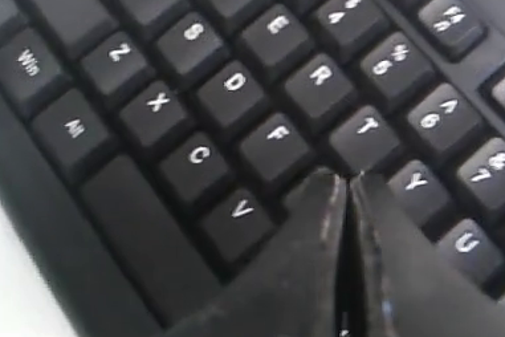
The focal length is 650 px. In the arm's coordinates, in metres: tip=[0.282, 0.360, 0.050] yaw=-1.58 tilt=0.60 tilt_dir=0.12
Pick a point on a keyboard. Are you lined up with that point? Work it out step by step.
Keyboard: at (237, 13)
Going straight down, the gripper lands at: (356, 251)
Offset right in the picture ≈ -0.034 m
Offset up in the picture ≈ 0.063 m
Picture right, in the arm's axes = (cos(yaw), sin(yaw)) = (cos(-1.58), sin(-1.58)) = (-0.009, -1.000)
Picture up, in the arm's axes = (-sin(yaw), cos(yaw)) = (1.000, -0.009)
Move = offset right × picture right + offset up × picture up = -0.034 × (-0.009, -1.000) + 0.063 × (1.000, -0.009) = (0.063, 0.033) m
Goal = tip + move = (0.282, 0.360) + (0.063, 0.033) = (0.345, 0.393) m
Distance to move = √(0.063² + 0.033²) = 0.071 m
Lined up (within 0.02 m)? 0.071 ≥ 0.02, so no
